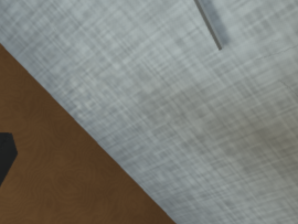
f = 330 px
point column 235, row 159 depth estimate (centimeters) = 29.2
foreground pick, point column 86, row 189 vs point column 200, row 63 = point column 200, row 63
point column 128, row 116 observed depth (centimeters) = 30.2
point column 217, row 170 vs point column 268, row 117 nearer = point column 268, row 117
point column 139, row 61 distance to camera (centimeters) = 26.3
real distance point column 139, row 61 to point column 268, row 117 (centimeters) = 11.1
